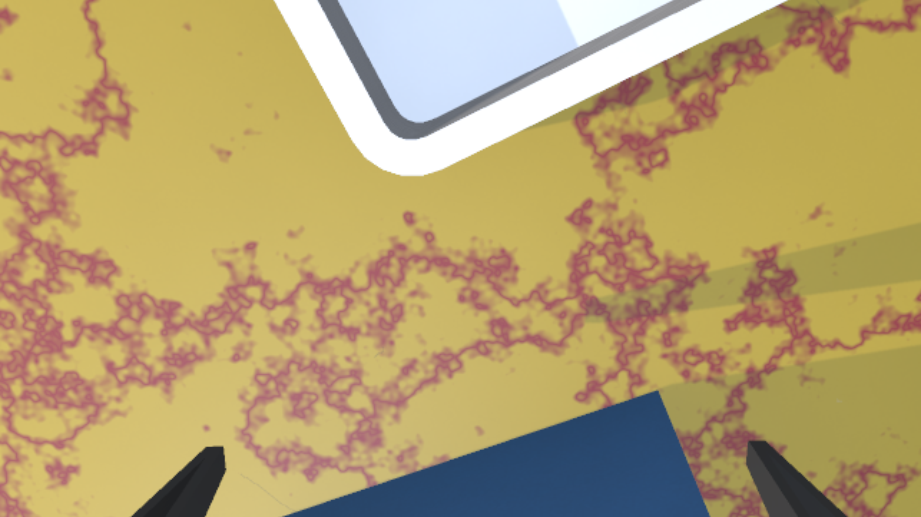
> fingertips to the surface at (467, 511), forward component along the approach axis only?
0.011 m
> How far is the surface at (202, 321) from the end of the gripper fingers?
0.068 m
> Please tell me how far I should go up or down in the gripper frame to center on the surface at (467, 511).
0.019 m down
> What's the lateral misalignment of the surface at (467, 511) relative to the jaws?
0.004 m left
